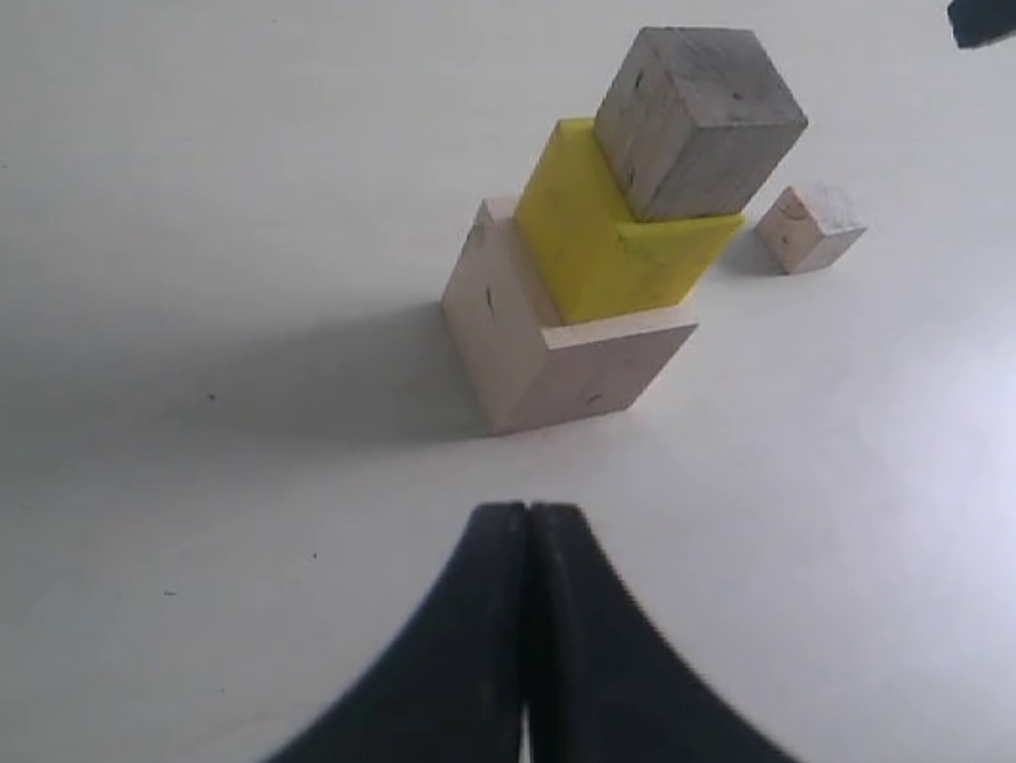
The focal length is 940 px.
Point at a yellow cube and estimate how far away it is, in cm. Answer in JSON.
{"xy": [609, 262], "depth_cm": 36.0}
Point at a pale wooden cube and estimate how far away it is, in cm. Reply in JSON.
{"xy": [540, 371], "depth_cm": 39.6}
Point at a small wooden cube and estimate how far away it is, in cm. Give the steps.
Location: (702, 117)
Edges: (597, 124), (807, 124)
Apparent size = 807 - 597 = 210 px
True size ≈ 7.7 cm
Distance from the camera = focal length · true size / apparent size = 940 · 7.7 / 210 = 34.5 cm
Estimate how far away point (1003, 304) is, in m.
0.623
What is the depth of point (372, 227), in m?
0.491
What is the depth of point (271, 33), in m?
0.550
